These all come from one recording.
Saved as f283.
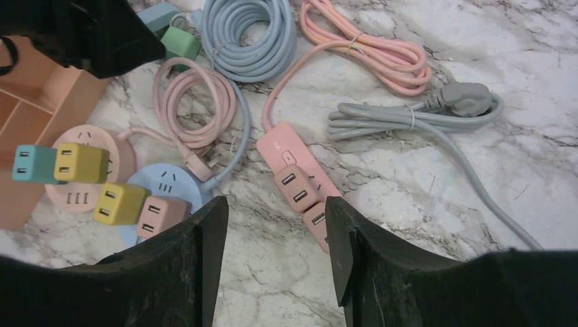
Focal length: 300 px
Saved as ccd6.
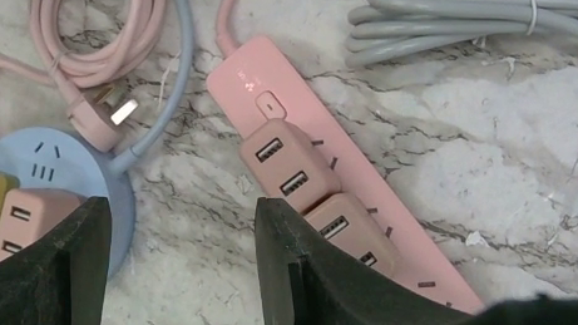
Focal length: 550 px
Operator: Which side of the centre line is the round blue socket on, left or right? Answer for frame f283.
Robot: Left.
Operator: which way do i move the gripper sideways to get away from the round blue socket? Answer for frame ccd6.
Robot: Right.
